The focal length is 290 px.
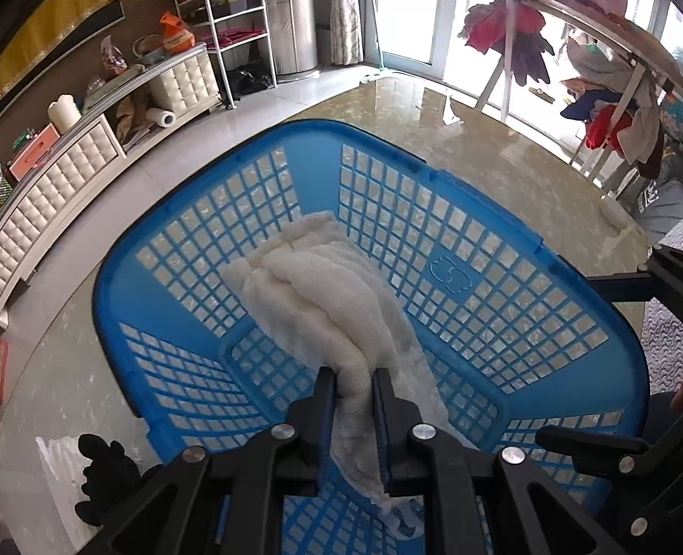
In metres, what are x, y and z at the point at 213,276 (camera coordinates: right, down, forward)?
(-0.087, -0.002, 0.185)

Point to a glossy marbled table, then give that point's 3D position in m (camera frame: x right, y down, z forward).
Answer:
(491, 137), at (0.232, -0.226, 0.381)

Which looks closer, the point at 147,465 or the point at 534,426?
the point at 534,426

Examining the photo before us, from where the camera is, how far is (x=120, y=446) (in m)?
0.149

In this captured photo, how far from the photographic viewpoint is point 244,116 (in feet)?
4.028

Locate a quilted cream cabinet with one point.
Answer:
(61,170)

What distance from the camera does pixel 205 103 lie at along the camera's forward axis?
1193mm

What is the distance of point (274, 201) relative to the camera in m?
0.192

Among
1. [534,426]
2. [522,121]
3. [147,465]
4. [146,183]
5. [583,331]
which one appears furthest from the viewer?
[522,121]

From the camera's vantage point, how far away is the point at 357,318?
11.4 centimetres

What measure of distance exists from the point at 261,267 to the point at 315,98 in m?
1.479

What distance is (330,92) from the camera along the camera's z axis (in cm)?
132.6

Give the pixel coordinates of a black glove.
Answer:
(104, 476)

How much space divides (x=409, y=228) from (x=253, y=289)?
0.329 ft

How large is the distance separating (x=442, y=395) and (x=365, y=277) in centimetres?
12.5

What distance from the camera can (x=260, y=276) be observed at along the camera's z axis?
128mm

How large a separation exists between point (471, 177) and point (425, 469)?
34.9 cm

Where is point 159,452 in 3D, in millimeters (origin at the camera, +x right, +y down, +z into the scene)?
(-66, 60, 75)

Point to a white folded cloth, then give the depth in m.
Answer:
(329, 289), 0.118 m

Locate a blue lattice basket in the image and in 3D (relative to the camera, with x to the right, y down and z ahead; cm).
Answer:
(491, 285), at (8.4, 0.3, 15.0)

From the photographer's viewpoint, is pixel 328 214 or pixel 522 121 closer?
pixel 328 214

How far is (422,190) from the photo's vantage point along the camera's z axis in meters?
0.148
